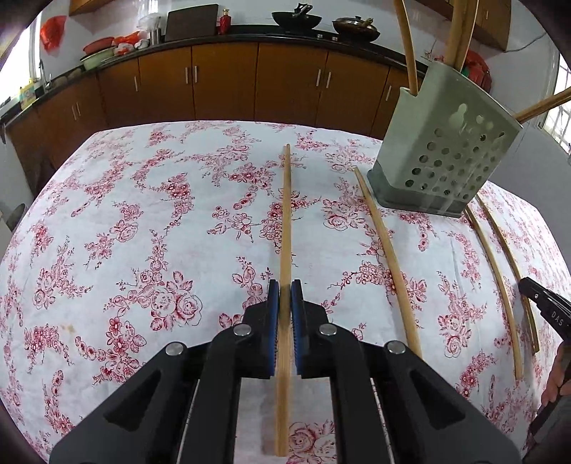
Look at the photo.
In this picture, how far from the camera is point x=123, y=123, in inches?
44.0 inches
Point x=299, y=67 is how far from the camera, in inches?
38.2 inches
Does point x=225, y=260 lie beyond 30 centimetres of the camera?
no
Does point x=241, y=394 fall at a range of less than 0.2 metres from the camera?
yes
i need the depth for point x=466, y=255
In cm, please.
16.8 centimetres
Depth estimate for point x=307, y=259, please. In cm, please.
14.9 centimetres
